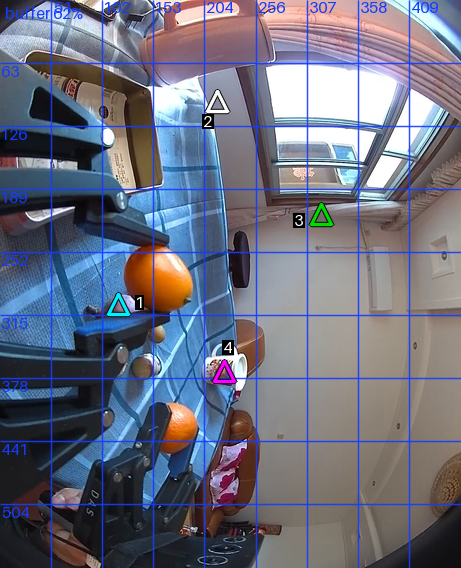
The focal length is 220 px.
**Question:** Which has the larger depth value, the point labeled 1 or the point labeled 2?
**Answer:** the point labeled 2

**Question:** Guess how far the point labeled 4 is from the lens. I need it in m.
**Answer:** 0.50 m

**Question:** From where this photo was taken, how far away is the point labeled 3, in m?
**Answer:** 2.25 m

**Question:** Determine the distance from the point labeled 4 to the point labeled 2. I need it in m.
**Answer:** 1.36 m

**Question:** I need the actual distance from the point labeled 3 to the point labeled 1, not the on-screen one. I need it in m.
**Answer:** 2.54 m

